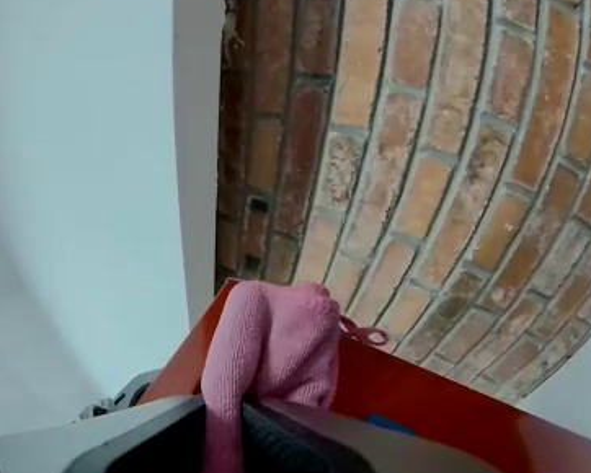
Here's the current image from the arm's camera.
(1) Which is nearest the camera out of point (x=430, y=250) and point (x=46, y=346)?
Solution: Point (x=430, y=250).
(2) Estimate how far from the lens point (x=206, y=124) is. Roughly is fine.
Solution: Approx. 12 inches.
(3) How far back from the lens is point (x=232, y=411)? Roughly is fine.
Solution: Approx. 3 inches.
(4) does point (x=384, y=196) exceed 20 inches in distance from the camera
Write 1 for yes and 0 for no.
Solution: 0
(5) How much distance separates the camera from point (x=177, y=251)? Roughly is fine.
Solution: Approx. 13 inches.
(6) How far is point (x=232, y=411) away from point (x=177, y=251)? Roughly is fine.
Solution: Approx. 12 inches.
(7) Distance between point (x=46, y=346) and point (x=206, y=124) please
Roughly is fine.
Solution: Approx. 89 inches.
